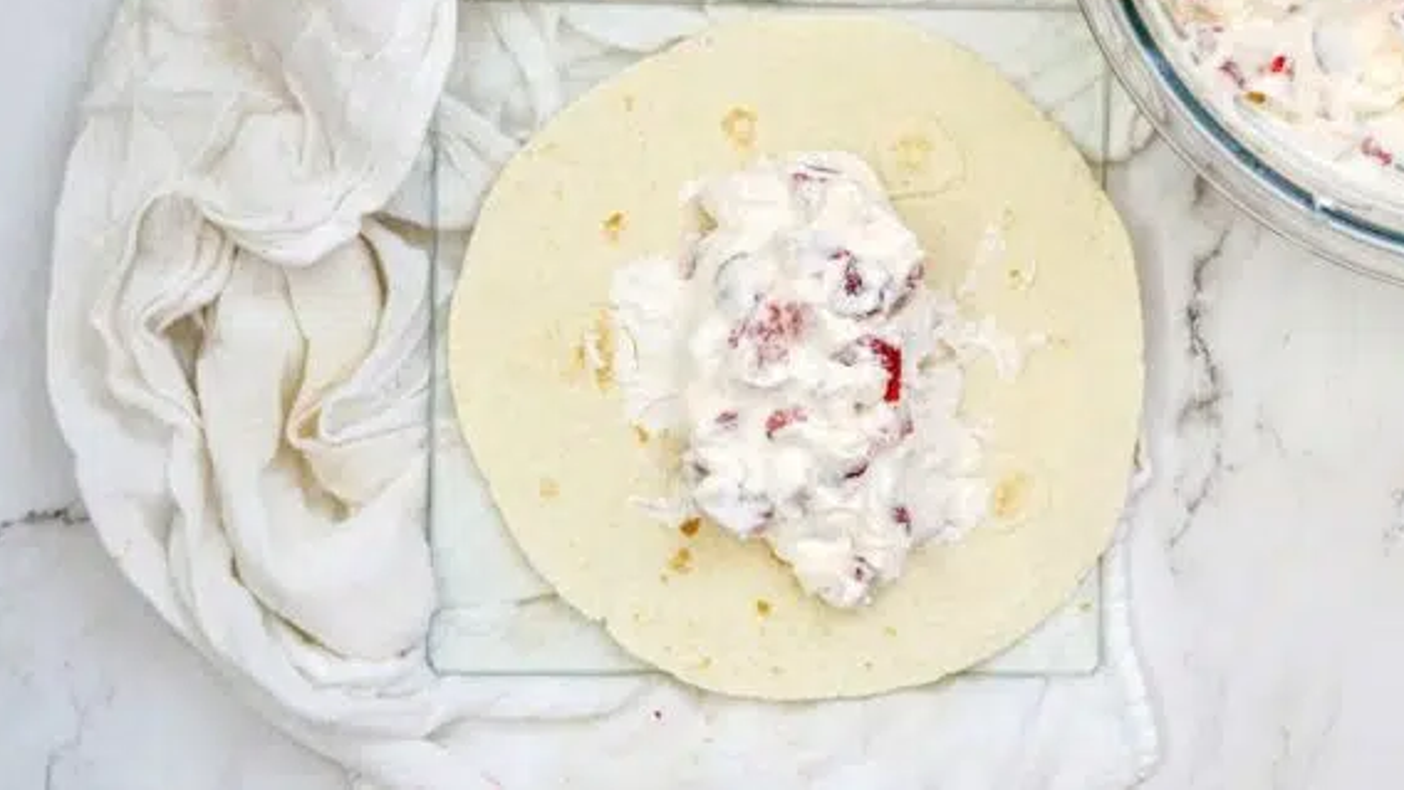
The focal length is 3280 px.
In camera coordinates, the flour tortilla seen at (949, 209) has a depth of 97.2 cm.
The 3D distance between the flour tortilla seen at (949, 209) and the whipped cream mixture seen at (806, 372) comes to 7.4 cm.
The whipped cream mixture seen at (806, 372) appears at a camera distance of 93.4 cm.
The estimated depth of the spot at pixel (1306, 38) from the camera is 92.1 cm.
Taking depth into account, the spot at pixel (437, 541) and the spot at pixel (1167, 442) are 22.4 cm apart.
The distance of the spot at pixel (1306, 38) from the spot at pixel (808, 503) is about 19.5 cm.
